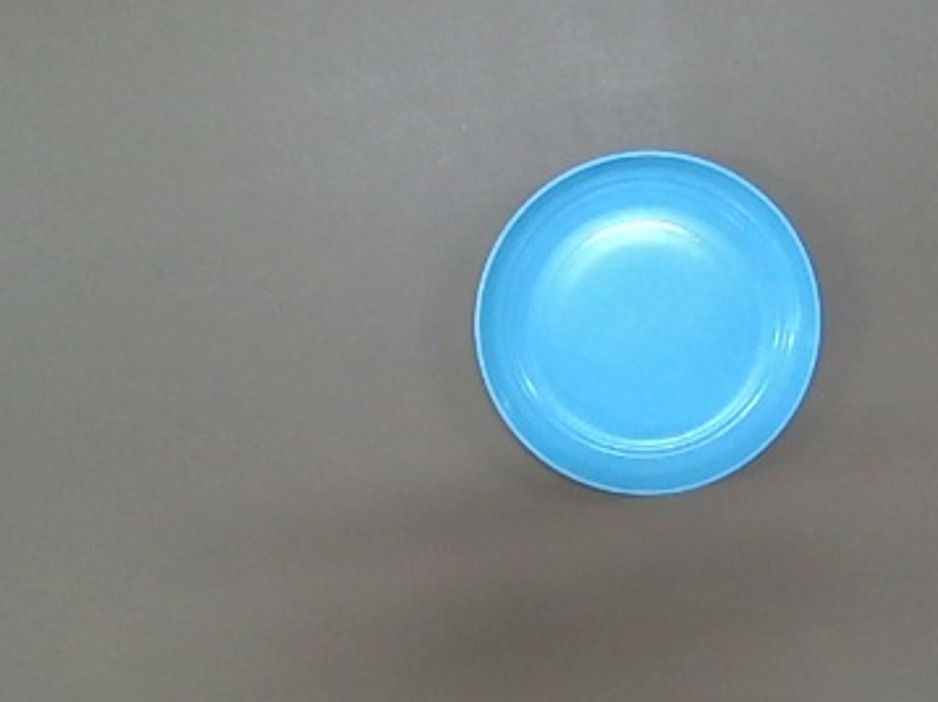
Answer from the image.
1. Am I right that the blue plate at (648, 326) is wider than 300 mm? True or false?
false
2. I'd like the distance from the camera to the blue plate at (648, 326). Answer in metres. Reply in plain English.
The distance between the lens and the blue plate at (648, 326) is 0.599 m.
